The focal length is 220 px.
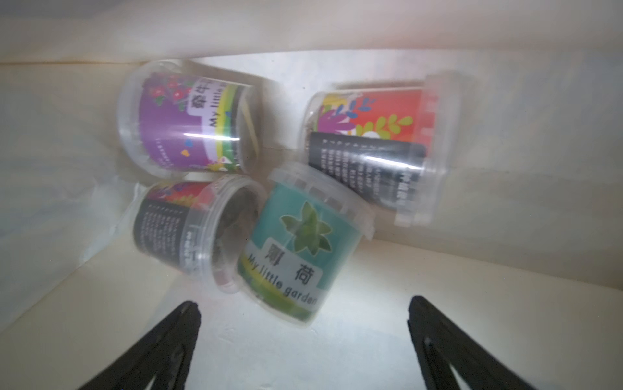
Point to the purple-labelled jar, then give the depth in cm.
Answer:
[189,124], 13.0 cm

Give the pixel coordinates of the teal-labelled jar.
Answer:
[296,242]

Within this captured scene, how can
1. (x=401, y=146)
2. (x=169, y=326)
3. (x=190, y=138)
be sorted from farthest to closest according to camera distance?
(x=190, y=138), (x=401, y=146), (x=169, y=326)

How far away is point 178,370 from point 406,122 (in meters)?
0.137

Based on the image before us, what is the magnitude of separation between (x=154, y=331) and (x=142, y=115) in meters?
0.116

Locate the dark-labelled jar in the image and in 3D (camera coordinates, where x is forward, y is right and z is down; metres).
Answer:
(182, 223), at (0.126, -0.071, 0.018)

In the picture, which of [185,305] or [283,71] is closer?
[185,305]

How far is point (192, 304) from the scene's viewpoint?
9.4 centimetres

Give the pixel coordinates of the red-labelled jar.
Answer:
[370, 142]

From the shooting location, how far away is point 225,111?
0.128 meters

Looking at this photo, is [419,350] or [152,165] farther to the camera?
[152,165]

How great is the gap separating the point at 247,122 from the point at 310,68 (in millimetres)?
53

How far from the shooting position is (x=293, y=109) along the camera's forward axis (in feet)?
0.509

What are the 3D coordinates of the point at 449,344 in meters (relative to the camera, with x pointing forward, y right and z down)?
(0.071, 0.047, 0.047)

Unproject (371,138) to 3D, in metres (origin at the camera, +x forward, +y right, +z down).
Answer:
(0.109, 0.033, -0.024)

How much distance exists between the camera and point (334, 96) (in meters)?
0.123

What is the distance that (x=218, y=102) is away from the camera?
128mm

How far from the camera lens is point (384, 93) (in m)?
0.115

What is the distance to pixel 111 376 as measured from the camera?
59 millimetres

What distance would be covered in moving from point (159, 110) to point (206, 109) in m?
0.031

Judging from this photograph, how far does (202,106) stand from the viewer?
129mm
